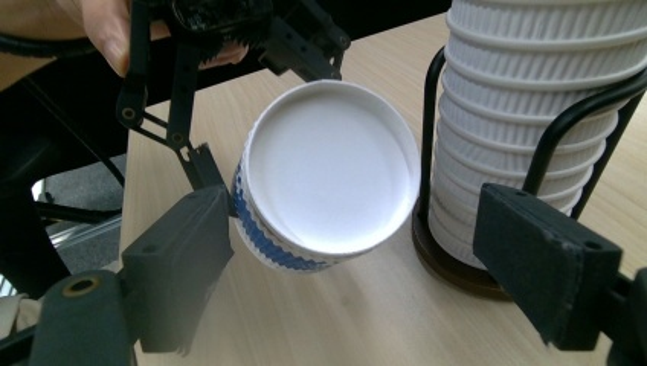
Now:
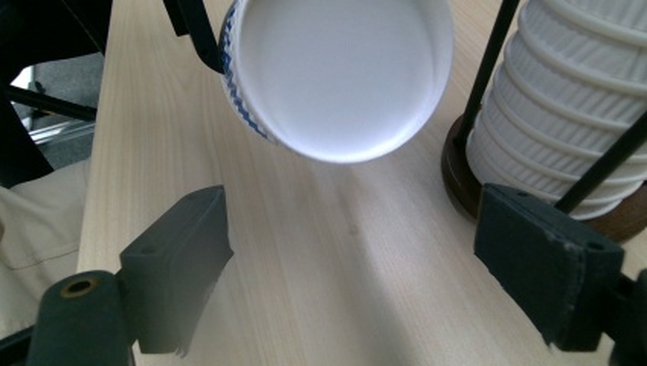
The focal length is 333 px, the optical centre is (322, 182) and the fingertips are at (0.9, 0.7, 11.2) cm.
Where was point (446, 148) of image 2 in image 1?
[413, 223]
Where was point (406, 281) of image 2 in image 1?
[393, 339]
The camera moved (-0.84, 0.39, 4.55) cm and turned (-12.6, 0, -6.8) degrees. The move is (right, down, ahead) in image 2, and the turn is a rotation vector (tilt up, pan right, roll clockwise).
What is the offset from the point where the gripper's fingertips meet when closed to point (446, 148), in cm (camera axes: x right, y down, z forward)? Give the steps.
Match in image 1: (413, 223)
Lens distortion: small
Without the rotation = (413, 223) rotated by (12.6, 0, 6.8) degrees = (411, 160)
Shift in x = 411 - 446 = -35 px
Pixels from centre = 411 - 322 = 89 px
Depth = (focal length * move right - pixels from centre * move ahead) / shift = (333 * (-0.84) - 89 * 4.55) / (-35) = (-279.72 - 404.95) / (-35) = -684.67 / (-35) = 19.6 cm
Right of the camera = (x - centre x) * depth / focal length = (446 - 322) * 19.6 / 333 = 7.3 cm
Down from the camera = (y - centre y) * depth / focal length = (148 - 182) * 19.6 / 333 = -2.0 cm
Offset = (right, down, depth) - fingertips = (7.3, -2.0, 19.6) - (0.9, 0.7, 11.2) = (6.4, -2.7, 8.4) cm
Would the fingertips close on that exact spot? no
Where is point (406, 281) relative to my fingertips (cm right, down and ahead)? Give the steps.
Match in image 1: (393, 339)
Lens distortion: small
Without the rotation = (393, 339) rotated by (12.6, 0, 6.8) degrees = (374, 263)
Shift in x = 374 - 406 = -32 px
Pixels from centre = 374 - 322 = 52 px
Depth = (focal length * move right - pixels from centre * move ahead) / shift = (333 * (-0.84) - 52 * 4.55) / (-32) = (-279.72 - 236.6) / (-32) = -516.32 / (-32) = 16.1 cm
Right of the camera = (x - centre x) * depth / focal length = (406 - 322) * 16.1 / 333 = 4.1 cm
Down from the camera = (y - centre y) * depth / focal length = (281 - 182) * 16.1 / 333 = 4.8 cm
Offset = (right, down, depth) - fingertips = (4.1, 4.8, 16.1) - (0.9, 0.7, 11.2) = (3.2, 4.1, 4.9) cm
Would the fingertips close on that exact spot? no
